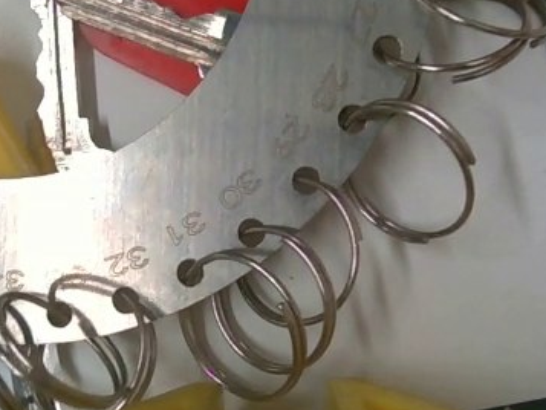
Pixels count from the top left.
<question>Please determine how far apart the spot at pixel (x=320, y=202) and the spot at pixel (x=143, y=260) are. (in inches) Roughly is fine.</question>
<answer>1 in</answer>
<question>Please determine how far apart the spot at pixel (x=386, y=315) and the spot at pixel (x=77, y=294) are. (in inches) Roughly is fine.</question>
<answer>2 in</answer>
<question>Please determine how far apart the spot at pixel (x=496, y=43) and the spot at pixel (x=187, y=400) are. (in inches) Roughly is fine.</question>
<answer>3 in</answer>
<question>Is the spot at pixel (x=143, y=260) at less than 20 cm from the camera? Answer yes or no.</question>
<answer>yes</answer>
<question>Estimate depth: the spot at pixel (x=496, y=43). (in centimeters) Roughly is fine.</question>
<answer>10 cm</answer>
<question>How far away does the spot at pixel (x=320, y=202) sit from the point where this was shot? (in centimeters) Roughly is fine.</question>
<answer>9 cm</answer>
